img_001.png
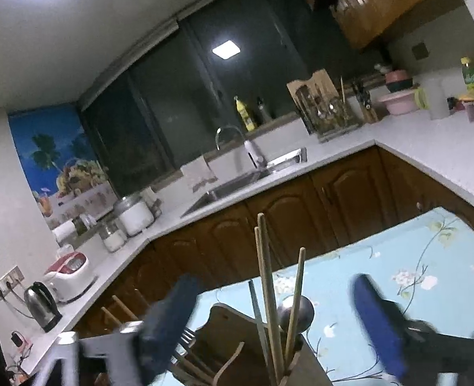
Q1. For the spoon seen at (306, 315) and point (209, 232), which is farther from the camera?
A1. point (209, 232)

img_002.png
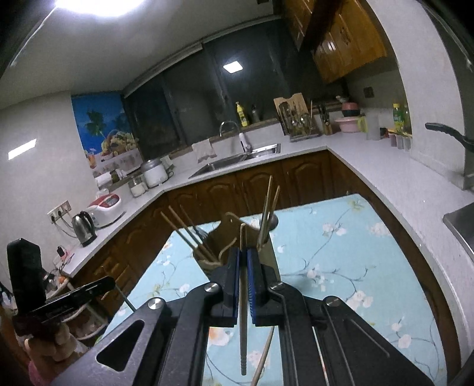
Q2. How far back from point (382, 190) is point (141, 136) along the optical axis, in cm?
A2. 170.3

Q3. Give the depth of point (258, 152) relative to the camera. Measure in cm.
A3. 159.2

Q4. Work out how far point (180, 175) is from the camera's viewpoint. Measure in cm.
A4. 192.0

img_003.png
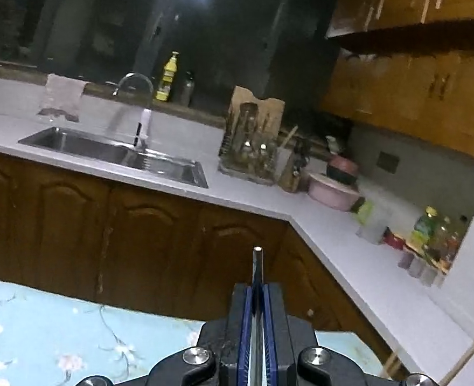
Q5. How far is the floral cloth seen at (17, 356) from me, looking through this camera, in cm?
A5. 36.5

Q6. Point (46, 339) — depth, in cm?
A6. 42.2

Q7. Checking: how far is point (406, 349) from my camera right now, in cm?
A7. 59.8

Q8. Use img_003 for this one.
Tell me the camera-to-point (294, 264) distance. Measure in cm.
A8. 120.6

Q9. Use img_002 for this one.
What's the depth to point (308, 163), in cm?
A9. 121.6

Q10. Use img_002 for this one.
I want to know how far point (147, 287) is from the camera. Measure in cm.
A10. 48.6

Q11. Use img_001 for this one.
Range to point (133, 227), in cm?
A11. 180.0

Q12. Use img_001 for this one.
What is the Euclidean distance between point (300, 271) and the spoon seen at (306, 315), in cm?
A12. 4.9

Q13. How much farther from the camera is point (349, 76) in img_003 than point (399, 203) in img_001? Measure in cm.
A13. 65.7

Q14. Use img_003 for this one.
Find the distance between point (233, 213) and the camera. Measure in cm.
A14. 130.2

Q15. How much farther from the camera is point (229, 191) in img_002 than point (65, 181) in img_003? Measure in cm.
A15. 32.3

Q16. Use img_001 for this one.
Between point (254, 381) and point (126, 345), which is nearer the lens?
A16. point (126, 345)

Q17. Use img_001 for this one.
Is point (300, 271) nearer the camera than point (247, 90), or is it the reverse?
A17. point (300, 271)

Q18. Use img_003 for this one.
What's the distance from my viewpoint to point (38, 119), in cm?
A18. 152.1

